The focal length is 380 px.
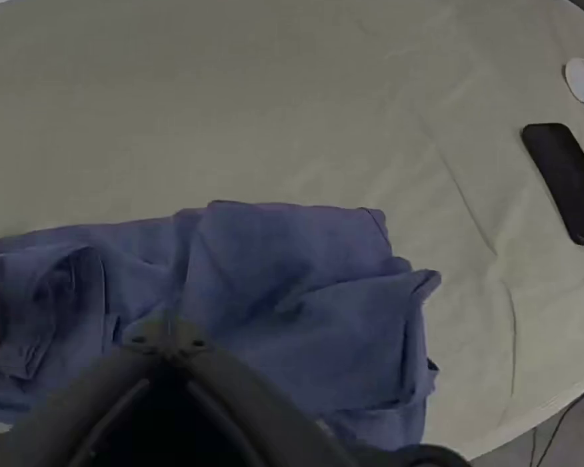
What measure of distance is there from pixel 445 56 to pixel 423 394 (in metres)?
0.427

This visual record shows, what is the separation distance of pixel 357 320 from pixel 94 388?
0.145m

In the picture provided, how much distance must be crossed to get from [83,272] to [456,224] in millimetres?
301

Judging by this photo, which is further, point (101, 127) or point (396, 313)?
point (101, 127)

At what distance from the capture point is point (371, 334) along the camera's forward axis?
0.626ft

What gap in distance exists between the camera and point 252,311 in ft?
0.761

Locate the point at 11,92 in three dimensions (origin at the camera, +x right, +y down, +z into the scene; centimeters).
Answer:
(-40.4, -19.8, 41.5)

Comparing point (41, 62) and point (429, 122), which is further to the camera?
point (41, 62)

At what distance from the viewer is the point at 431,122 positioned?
0.388 metres

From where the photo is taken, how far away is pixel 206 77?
16.85 inches

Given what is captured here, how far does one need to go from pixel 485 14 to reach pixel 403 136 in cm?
34.5

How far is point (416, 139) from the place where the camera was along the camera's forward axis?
374mm

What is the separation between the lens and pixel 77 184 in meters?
0.328

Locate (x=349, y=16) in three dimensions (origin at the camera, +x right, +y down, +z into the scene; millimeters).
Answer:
(104, -314, 511)

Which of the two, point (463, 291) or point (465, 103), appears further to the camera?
point (465, 103)

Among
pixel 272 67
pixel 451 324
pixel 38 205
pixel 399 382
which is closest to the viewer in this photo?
pixel 399 382

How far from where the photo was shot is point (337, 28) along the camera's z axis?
1.610 ft

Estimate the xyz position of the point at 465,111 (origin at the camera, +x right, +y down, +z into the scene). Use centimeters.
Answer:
(20.5, -12.4, 39.8)

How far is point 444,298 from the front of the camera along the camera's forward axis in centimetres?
28.7

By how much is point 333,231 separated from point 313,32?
358 millimetres

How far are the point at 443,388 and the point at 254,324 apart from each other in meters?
0.145

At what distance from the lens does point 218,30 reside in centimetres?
49.6

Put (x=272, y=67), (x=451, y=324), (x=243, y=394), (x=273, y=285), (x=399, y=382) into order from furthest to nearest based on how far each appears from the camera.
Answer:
1. (x=272, y=67)
2. (x=451, y=324)
3. (x=273, y=285)
4. (x=399, y=382)
5. (x=243, y=394)
